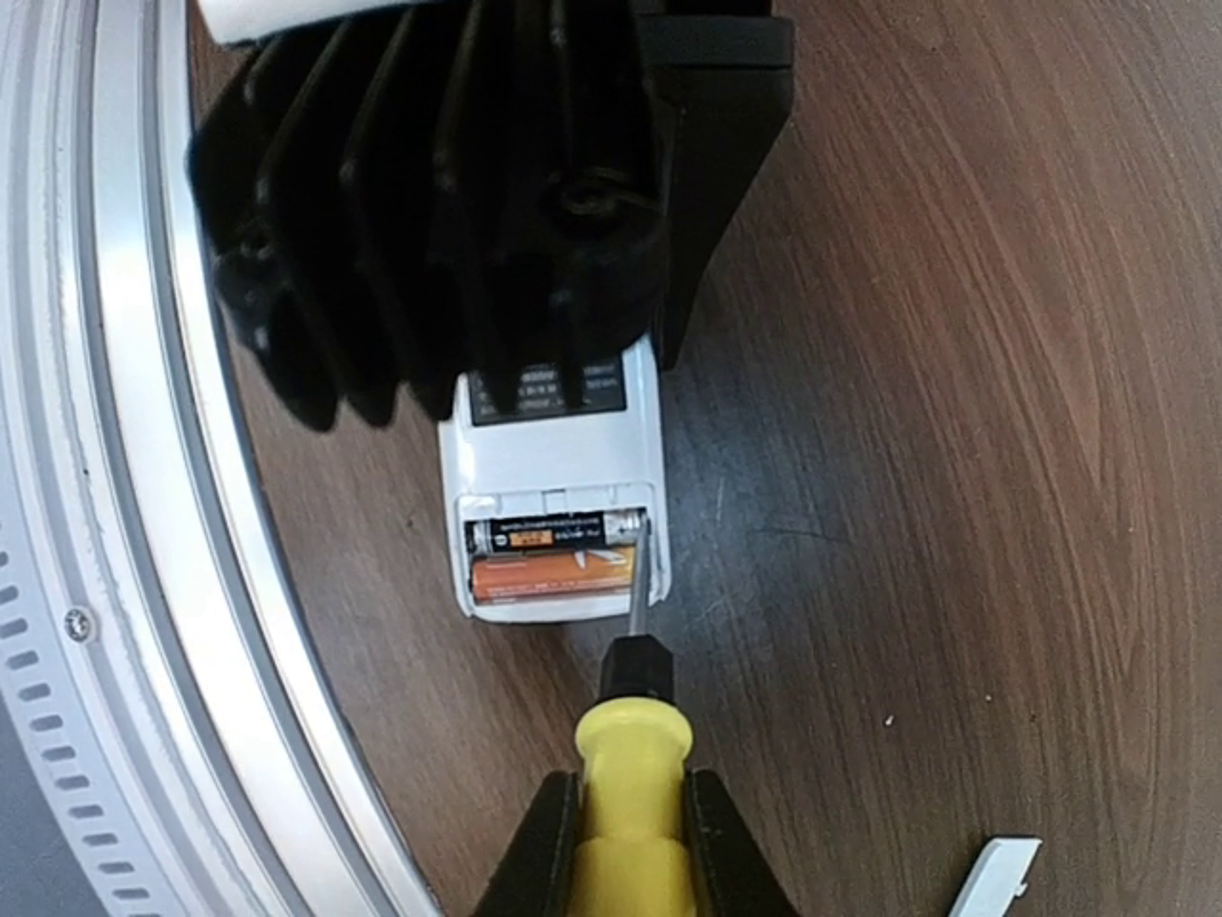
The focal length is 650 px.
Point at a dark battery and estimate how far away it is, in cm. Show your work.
Pixel: (566, 530)
Edges: (469, 539), (638, 526)
Size in pixels = √((638 - 469)² + (539 - 526)²) = 169 px
Real size ≈ 4.1 cm
Distance = focal length · real size / size in pixels = 650 · 4.1 / 169 = 15.8 cm
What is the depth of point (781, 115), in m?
0.101
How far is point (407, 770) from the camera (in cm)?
16.3
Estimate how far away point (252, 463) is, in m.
0.161
